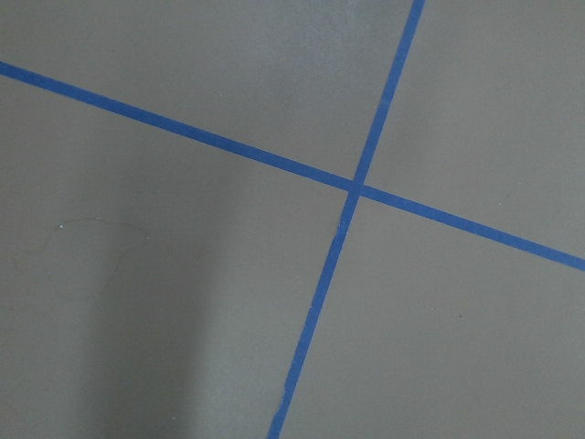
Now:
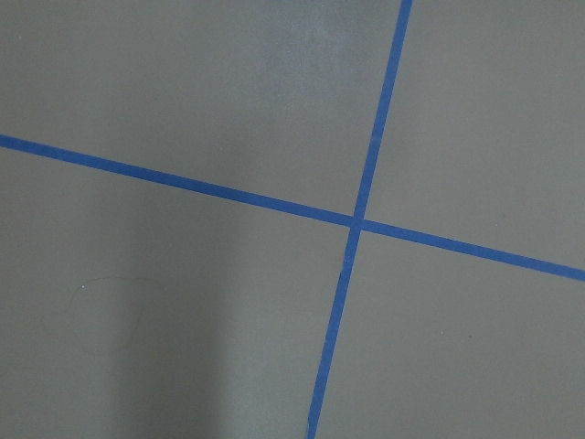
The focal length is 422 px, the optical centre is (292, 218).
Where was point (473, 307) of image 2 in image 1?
[465, 287]
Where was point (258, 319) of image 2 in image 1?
[243, 278]
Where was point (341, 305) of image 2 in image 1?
[331, 271]
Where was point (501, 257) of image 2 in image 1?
[500, 238]
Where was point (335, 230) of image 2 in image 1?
[332, 192]
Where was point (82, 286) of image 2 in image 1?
[61, 226]
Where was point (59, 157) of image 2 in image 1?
[47, 86]
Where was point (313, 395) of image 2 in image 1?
[294, 361]
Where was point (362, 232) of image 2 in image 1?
[360, 198]
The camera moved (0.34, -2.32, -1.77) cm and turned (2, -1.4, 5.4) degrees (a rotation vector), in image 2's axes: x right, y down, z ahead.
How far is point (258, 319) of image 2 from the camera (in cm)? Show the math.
Same point in image 1: (243, 278)
Lens distortion: small
Corrected for the turn = (243, 278) rotated by (-2, 1.4, -5.4) degrees = (260, 297)
Disparity in y = 297 - 319 = -22 px
Pixels from centre = 297 - 218 = 79 px
Depth = (focal length · move down - pixels from centre · move ahead) / disparity = (422 · (-2.32) - 79 · (-1.77)) / (-22) = (-979.04 - (-139.83)) / (-22) = -839.21 / (-22) = 38.1 cm
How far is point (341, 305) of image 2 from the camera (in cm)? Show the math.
Same point in image 1: (331, 271)
Lens distortion: small
Corrected for the turn = (331, 271) rotated by (-2, 1.4, -5.4) degrees = (347, 282)
Disparity in y = 282 - 305 = -23 px
Pixels from centre = 282 - 218 = 64 px
Depth = (focal length · move down - pixels from centre · move ahead) / disparity = (422 · (-2.32) - 64 · (-1.77)) / (-23) = (-979.04 - (-113.28)) / (-23) = -865.76 / (-23) = 37.6 cm
